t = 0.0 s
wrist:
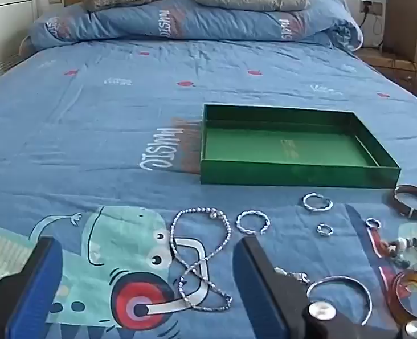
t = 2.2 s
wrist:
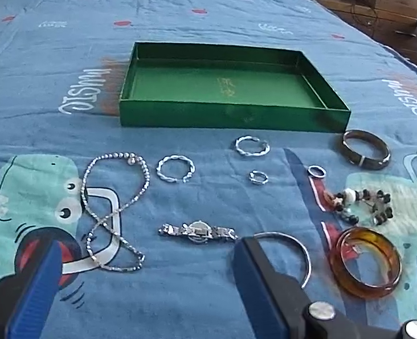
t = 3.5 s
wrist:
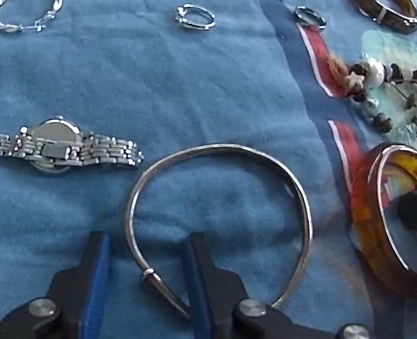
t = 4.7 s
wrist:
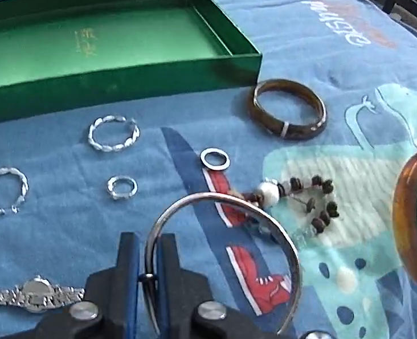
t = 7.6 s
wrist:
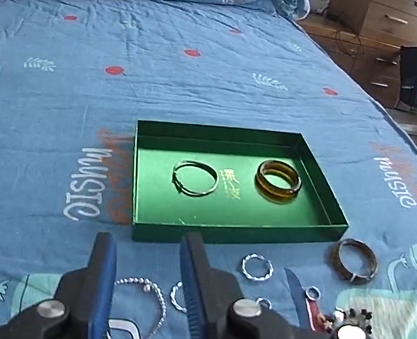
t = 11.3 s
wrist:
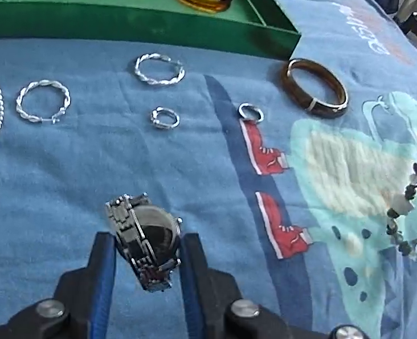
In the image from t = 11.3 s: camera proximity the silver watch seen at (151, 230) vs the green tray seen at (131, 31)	The silver watch
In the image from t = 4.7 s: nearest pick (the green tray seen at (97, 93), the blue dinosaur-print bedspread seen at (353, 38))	The green tray
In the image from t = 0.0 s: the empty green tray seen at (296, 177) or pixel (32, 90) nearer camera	The empty green tray seen at (296, 177)
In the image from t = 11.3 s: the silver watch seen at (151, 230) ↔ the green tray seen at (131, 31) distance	215 mm
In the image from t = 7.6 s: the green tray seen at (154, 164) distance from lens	528 mm
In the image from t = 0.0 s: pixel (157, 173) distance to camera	493 mm
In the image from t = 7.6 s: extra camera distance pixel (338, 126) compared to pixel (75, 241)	359 mm
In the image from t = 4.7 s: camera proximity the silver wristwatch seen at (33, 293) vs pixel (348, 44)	The silver wristwatch seen at (33, 293)
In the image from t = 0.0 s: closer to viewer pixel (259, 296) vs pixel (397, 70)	Pixel (259, 296)
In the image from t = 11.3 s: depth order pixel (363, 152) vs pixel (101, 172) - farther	Pixel (363, 152)
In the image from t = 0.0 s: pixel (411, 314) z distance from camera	289 mm
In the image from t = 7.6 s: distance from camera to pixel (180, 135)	584 mm
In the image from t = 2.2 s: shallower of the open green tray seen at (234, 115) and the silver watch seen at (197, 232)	The silver watch
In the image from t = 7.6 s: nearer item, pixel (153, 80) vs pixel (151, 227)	Pixel (151, 227)
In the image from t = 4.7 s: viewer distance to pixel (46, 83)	248 mm
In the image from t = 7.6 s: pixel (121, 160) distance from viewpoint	525 mm
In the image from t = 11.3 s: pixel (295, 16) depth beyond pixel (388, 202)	153 mm
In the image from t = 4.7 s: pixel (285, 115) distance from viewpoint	306 mm
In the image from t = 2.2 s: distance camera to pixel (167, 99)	475 mm
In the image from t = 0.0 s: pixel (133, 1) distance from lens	1433 mm
